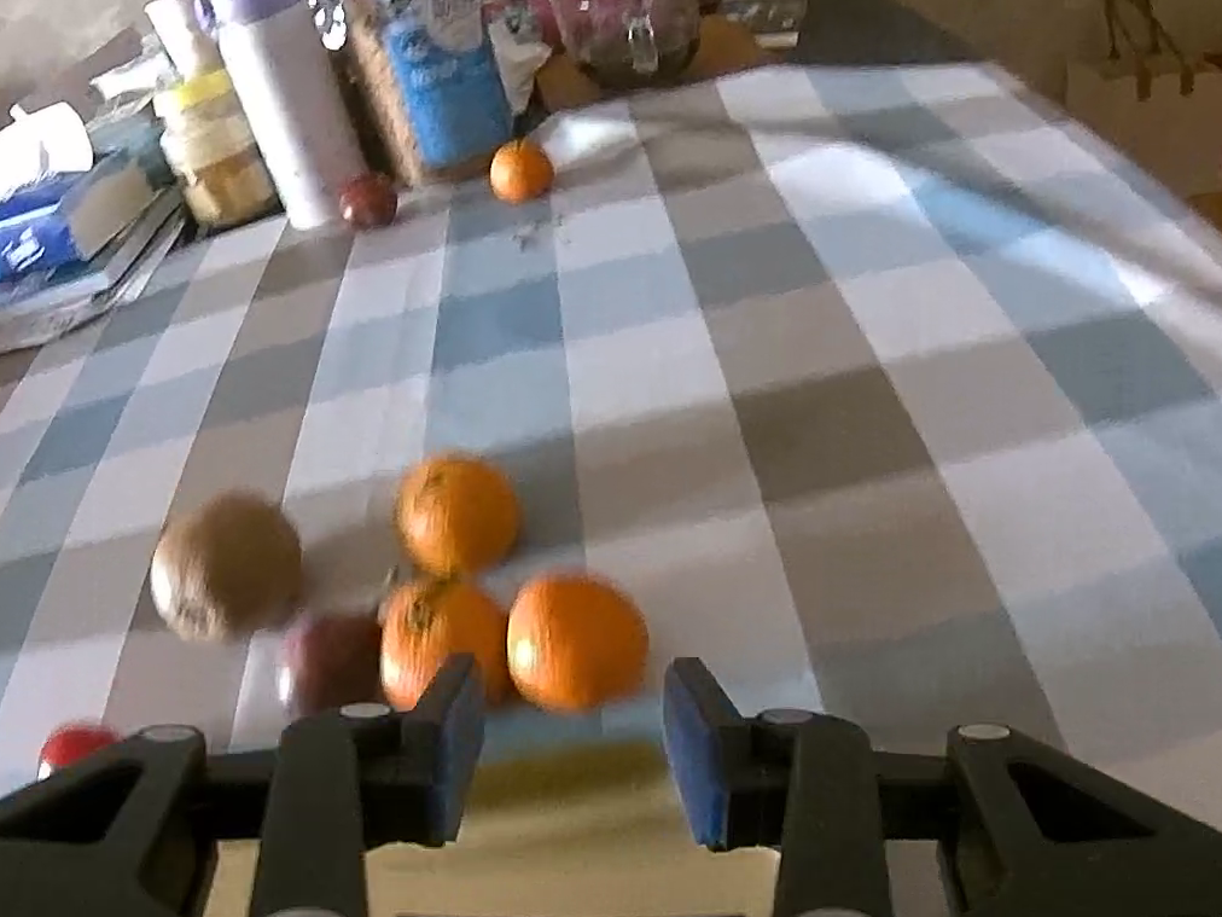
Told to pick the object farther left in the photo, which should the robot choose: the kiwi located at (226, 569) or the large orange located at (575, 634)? The kiwi
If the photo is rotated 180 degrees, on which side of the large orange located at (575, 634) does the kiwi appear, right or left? Right
